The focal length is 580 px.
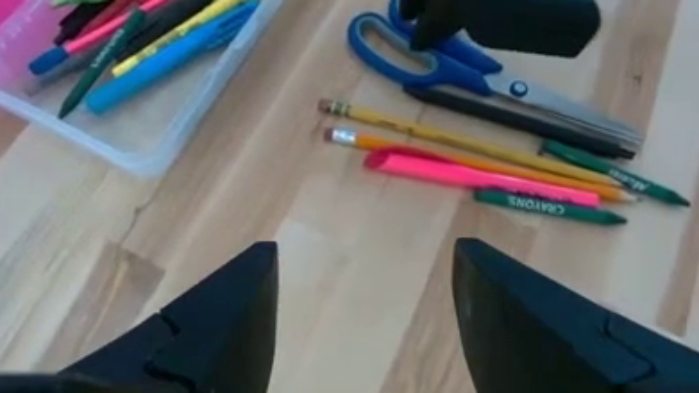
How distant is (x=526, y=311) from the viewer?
0.255 feet

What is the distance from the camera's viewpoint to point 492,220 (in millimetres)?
344

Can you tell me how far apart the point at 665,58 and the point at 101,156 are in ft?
1.223

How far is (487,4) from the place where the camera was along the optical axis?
0.807 ft

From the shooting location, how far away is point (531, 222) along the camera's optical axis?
345mm

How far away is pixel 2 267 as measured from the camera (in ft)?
1.035

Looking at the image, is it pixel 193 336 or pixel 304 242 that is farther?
pixel 304 242

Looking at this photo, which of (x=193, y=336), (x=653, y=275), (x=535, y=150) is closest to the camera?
(x=193, y=336)

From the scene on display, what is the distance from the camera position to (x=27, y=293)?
31.0 centimetres

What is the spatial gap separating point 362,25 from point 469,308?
32.5cm

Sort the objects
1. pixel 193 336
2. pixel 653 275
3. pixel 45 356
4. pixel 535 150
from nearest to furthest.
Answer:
pixel 193 336, pixel 45 356, pixel 653 275, pixel 535 150

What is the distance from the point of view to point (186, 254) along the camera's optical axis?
0.325 metres

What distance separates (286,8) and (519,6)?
20.4 centimetres

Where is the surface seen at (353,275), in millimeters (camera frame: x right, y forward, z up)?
(1, 326, -44)

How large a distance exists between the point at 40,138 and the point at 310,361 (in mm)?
216

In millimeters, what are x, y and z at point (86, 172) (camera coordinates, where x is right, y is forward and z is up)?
(-160, 342, 15)

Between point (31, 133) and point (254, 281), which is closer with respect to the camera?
point (254, 281)

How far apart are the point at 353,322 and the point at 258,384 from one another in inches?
9.09

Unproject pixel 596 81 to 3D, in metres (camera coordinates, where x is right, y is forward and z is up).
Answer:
(0.164, 0.390, 0.077)

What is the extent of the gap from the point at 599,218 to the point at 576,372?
0.303 metres

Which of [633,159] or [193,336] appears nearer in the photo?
[193,336]

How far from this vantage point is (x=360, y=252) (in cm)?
33.1

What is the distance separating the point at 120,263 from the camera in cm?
32.1
